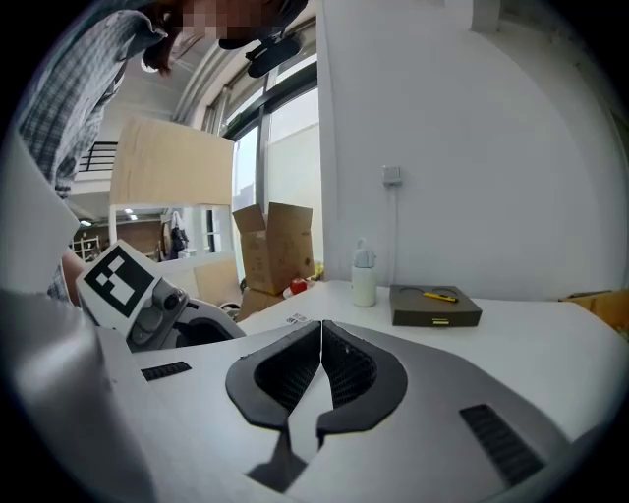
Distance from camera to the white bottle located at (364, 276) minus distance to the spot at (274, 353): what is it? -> 14.9 inches.
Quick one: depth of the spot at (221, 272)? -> 46.9 inches.
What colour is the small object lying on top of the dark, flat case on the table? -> The small object on top of the case is yellow.
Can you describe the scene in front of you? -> I see a white table against a plain white wall, with a few items standing on it and my black gripper fingers in the foreground. On the left, a person in a checked shirt leans in beside another device carrying a black and white marker. Behind them are tall windows and a cluttered room.
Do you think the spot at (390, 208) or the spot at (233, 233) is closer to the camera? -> The spot at (390, 208).
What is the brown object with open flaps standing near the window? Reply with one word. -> Box
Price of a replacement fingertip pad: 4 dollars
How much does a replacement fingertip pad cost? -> A replacement fingertip pad costs 4 dollars.
